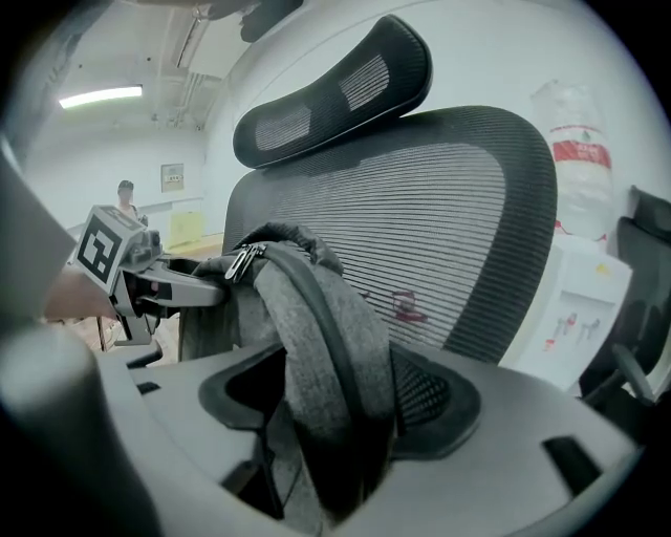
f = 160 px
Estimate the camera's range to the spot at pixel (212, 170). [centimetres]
191.3 cm.
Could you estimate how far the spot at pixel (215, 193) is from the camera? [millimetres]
1964 mm.
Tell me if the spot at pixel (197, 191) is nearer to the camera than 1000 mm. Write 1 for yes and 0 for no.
0
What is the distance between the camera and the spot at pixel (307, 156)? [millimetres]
227 mm.
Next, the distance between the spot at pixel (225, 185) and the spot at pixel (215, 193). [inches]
22.3 in.
